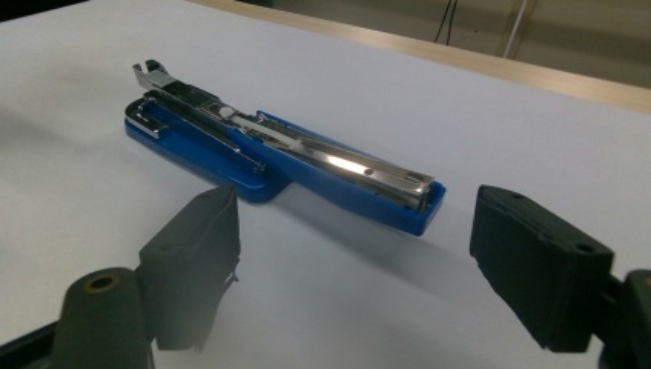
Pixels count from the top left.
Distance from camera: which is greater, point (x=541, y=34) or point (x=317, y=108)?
Point (x=541, y=34)

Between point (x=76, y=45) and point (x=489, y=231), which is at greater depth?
Point (x=76, y=45)

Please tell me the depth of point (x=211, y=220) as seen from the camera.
0.076 meters

